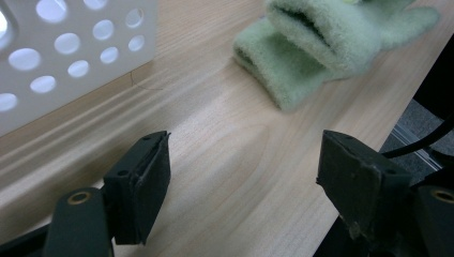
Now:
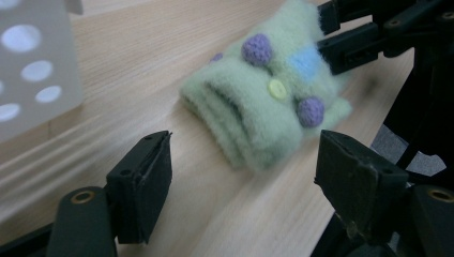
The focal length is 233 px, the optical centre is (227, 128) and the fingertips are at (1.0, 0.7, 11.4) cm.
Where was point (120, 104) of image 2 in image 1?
[182, 60]
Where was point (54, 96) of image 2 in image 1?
[138, 46]
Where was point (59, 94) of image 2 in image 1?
[142, 45]
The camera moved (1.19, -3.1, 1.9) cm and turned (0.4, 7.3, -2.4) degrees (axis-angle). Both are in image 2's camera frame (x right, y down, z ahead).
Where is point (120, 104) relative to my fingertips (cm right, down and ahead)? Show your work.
Match in image 1: (182, 60)
Lens distortion: small
Corrected for the turn = (182, 60) rotated by (-0.4, -7.3, 2.4) degrees = (153, 57)
Parallax in y = 57 - 104 = -47 px
Pixels from centre = 57 - 128 = -71 px
Depth = (focal length · move down - pixels from centre · move ahead) / parallax = (233 · (-3.1) - (-71) · 1.9) / (-47) = (-722.3 - (-134.9)) / (-47) = -587.4 / (-47) = 12.5 cm
Right of the camera = (x - centre x) · depth / focal length = (120 - 227) · 12.5 / 233 = -5.7 cm
Down from the camera = (y - centre y) · depth / focal length = (104 - 128) · 12.5 / 233 = -1.3 cm
From the fingertips = (right, down, depth) - fingertips = (-5.7, -1.3, 12.5) - (1.0, 0.7, 11.4) = (-6.7, -2.0, 1.1) cm
If I closed now, would that point be between the fingertips? no
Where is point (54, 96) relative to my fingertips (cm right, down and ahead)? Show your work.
Match in image 1: (138, 46)
Lens distortion: small
Corrected for the turn = (138, 46) rotated by (-0.4, -7.3, 2.4) degrees = (106, 39)
Parallax in y = 39 - 96 = -57 px
Pixels from centre = 39 - 128 = -89 px
Depth = (focal length · move down - pixels from centre · move ahead) / parallax = (233 · (-3.1) - (-89) · 1.9) / (-57) = (-722.3 - (-169.1)) / (-57) = -553.2 / (-57) = 9.7 cm
Right of the camera = (x - centre x) · depth / focal length = (54 - 227) · 9.7 / 233 = -7.2 cm
Down from the camera = (y - centre y) · depth / focal length = (96 - 128) · 9.7 / 233 = -1.3 cm
From the fingertips = (right, down, depth) - fingertips = (-7.2, -1.3, 9.7) - (1.0, 0.7, 11.4) = (-8.2, -2.0, -1.7) cm
If I closed now, would that point be between the fingertips? no
